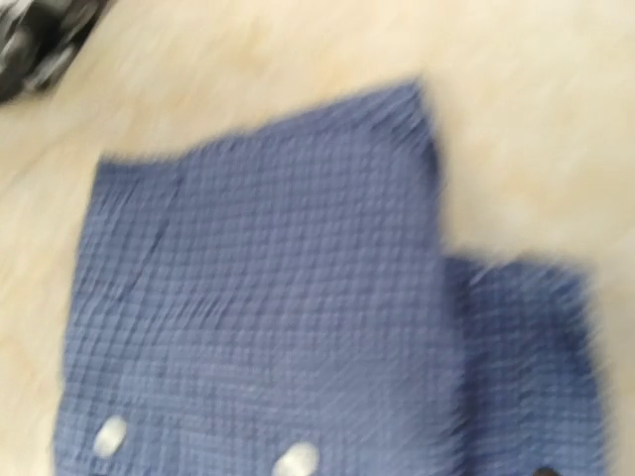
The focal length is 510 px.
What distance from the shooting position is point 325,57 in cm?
30.0

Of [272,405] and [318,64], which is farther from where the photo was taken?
[318,64]

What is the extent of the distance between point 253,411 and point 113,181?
0.524 feet

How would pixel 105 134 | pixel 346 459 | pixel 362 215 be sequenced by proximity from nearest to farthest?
pixel 346 459 < pixel 362 215 < pixel 105 134

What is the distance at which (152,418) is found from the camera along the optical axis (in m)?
0.21

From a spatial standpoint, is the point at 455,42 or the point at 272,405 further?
the point at 455,42

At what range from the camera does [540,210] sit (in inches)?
8.90

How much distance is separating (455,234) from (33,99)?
1.222ft

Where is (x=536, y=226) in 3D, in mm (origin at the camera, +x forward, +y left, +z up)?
(224, -104, 5)

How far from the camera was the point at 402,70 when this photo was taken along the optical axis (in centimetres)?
27.8

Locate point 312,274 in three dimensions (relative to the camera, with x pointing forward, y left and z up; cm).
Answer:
(21.7, 0.0, -1.5)

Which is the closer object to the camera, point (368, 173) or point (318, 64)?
point (368, 173)

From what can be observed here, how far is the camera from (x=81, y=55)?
0.40 metres

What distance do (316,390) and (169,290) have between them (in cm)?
8.9

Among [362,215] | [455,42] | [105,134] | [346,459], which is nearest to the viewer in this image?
[346,459]

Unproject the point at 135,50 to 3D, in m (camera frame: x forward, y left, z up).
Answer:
(0.370, 0.139, 0.147)

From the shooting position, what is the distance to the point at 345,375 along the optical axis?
0.20m

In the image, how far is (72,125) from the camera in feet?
1.20

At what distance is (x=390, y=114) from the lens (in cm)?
24.9

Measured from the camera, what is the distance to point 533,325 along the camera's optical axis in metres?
0.20

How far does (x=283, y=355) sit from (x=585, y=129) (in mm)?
182

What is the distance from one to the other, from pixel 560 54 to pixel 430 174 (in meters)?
0.10

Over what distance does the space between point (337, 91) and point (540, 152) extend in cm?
11.9
